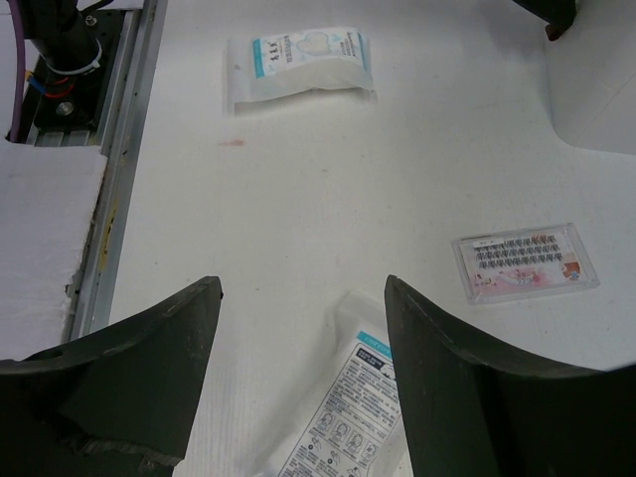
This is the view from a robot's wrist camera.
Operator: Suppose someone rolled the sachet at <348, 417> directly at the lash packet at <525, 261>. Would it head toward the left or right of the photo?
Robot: right
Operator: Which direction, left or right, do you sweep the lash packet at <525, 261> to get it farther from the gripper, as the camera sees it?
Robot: right
